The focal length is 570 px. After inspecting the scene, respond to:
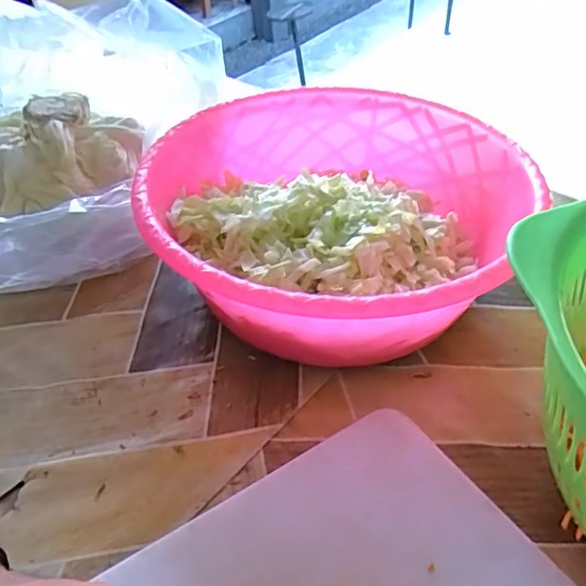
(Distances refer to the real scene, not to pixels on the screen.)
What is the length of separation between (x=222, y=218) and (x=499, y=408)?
0.197 metres

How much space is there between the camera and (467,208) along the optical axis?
0.403 metres

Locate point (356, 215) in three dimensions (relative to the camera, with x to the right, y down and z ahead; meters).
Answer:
(0.038, -0.047, 0.342)

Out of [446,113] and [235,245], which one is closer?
[235,245]

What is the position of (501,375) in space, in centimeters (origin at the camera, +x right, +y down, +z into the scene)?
(12.5, 4.9, 34.1)

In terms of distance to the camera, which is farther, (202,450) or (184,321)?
(184,321)

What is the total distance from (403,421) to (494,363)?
0.081 m

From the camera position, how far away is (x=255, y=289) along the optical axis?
0.873ft

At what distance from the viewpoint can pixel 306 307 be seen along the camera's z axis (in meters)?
0.258

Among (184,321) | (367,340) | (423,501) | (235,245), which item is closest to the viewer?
(423,501)

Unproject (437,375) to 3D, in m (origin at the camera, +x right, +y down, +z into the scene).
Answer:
(0.087, 0.049, 0.342)

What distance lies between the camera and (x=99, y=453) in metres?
0.300

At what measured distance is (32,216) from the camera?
0.339m

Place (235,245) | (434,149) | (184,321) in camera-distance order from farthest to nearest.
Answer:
(434,149)
(184,321)
(235,245)

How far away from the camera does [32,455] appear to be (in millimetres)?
300

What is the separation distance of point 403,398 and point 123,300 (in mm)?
199

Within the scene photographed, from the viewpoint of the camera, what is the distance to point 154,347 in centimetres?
35.7

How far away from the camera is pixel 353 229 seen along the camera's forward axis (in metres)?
0.338

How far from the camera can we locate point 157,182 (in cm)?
36.1

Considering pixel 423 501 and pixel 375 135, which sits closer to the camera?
pixel 423 501

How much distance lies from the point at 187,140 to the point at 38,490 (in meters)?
0.235

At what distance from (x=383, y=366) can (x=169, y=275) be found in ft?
0.553

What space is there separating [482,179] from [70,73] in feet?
1.030
